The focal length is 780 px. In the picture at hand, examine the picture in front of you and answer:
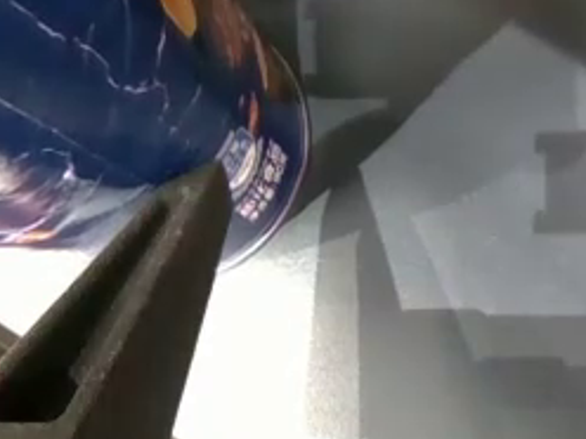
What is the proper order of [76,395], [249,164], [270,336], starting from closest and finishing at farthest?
1. [76,395]
2. [249,164]
3. [270,336]

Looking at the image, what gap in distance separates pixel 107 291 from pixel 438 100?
0.421ft

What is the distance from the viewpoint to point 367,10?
21.5cm

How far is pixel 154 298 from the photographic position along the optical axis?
99 millimetres

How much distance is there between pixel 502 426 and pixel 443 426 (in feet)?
0.05

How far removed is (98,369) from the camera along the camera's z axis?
0.09 metres

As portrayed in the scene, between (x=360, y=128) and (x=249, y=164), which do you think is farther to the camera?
(x=360, y=128)

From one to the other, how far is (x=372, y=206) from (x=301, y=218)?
0.060 feet

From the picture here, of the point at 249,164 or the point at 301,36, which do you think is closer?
the point at 249,164

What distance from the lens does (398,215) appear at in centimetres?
19.8

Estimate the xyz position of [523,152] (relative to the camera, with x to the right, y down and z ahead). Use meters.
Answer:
(0.060, -0.018, 0.196)

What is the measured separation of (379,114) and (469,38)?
0.03m

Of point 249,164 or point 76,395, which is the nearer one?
point 76,395

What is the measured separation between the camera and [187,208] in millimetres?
111

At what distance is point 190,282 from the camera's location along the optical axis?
0.11m

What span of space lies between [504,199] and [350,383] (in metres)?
0.06

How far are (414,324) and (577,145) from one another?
0.06 m

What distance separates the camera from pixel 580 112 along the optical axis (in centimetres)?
19.6

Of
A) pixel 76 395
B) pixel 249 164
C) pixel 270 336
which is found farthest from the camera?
pixel 270 336

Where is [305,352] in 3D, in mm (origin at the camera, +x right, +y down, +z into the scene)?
(4, 33, 193)

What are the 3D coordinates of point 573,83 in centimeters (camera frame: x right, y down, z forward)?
(7.5, -3.7, 19.8)

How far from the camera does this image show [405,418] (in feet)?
0.60

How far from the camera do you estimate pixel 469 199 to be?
0.20m
